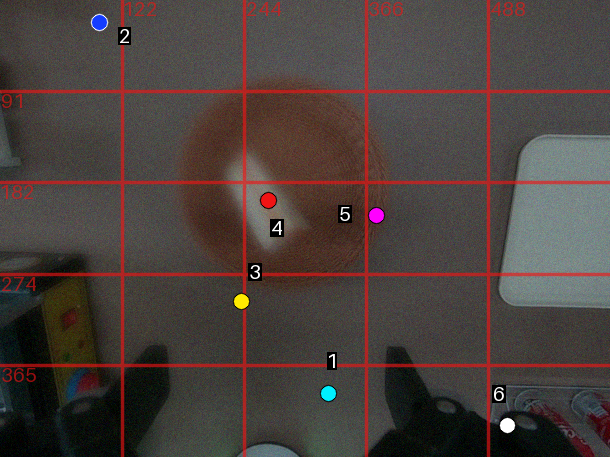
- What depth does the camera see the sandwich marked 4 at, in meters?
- 0.463 metres
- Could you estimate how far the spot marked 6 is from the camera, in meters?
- 0.095 metres
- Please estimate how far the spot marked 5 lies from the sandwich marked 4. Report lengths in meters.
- 0.153 metres
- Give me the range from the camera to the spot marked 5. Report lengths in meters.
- 0.511 metres
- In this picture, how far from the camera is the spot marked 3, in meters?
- 0.611 metres
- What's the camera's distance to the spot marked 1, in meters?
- 0.650 metres
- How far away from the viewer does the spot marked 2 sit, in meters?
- 0.510 metres
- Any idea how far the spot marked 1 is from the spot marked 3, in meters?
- 0.228 metres
